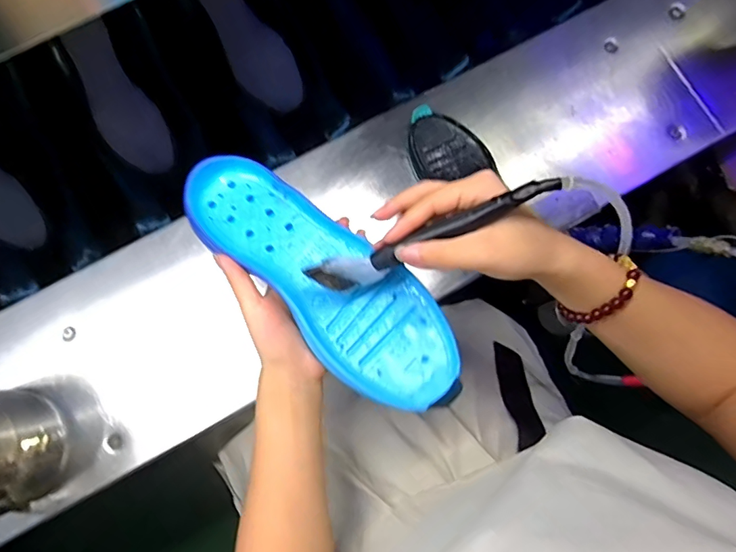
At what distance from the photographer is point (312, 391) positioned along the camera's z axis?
0.375 meters

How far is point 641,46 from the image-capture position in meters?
0.669

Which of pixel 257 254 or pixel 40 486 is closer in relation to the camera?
pixel 257 254

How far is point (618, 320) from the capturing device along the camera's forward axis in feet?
1.123

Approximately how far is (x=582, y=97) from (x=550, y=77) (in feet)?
0.158

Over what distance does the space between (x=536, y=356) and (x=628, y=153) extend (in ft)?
0.950

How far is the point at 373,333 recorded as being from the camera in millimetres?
369

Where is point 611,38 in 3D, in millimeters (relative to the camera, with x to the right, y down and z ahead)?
(328, -322, 665)

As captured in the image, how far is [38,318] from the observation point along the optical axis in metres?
0.523

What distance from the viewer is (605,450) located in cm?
29.0

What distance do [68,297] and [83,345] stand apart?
0.192 ft

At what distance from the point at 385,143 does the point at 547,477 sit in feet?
1.424

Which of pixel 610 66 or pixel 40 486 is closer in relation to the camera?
pixel 40 486

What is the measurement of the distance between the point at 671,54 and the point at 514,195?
561 mm

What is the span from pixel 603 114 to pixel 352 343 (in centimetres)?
49.3

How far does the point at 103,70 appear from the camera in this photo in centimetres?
57.4

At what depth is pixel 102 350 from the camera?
53.2 cm

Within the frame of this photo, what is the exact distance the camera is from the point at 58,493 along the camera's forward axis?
49.9 centimetres

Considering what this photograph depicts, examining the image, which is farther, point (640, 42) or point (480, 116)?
point (640, 42)

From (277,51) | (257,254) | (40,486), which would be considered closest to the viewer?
(257,254)

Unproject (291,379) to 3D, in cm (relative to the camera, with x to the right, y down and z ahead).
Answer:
(-6.0, 8.0, 36.5)

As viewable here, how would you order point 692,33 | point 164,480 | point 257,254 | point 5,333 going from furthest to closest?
point 164,480 → point 692,33 → point 5,333 → point 257,254

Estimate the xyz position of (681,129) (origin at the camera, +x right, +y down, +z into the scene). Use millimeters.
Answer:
(410, -192, 653)
